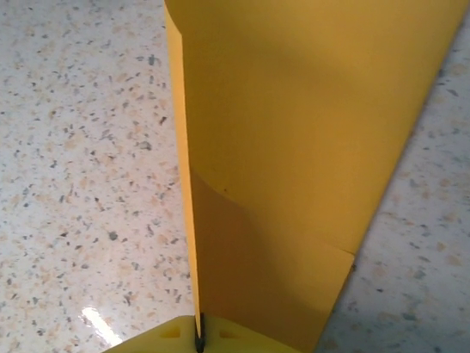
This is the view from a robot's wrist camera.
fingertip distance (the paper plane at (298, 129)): 7 cm
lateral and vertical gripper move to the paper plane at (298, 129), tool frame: right by 3 cm, up by 5 cm
